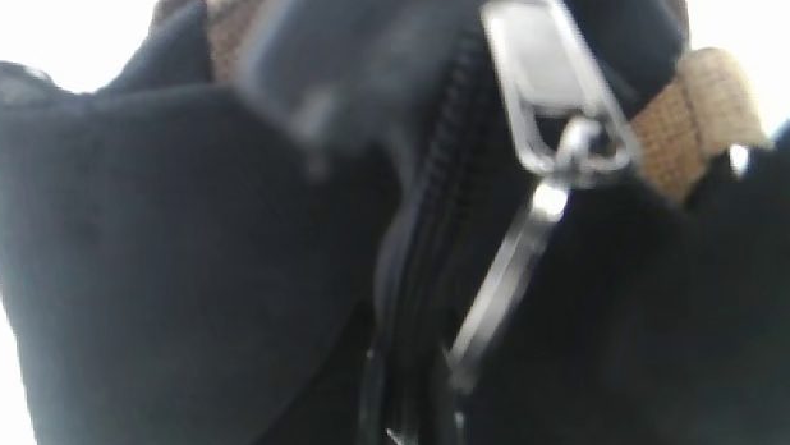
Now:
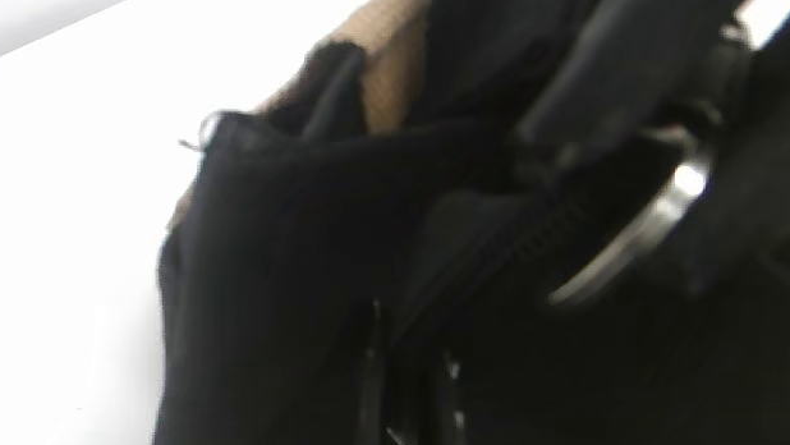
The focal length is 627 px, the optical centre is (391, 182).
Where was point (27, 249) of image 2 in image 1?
out of view
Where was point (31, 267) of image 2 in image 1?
out of view
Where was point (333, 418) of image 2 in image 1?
on the gripper
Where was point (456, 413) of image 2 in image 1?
on the gripper
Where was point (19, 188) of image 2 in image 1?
out of view
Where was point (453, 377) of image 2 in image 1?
on the gripper
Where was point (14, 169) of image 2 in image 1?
out of view
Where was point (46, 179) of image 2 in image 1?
out of view
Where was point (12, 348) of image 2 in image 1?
out of view
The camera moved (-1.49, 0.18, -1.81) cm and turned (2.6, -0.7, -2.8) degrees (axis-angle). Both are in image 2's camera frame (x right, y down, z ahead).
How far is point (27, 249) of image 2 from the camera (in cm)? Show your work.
Same point in image 1: out of view, so can't triangulate
Depth ≈ 27.7 cm
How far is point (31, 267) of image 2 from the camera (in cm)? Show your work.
Same point in image 1: out of view, so can't triangulate
Depth ≈ 27.2 cm
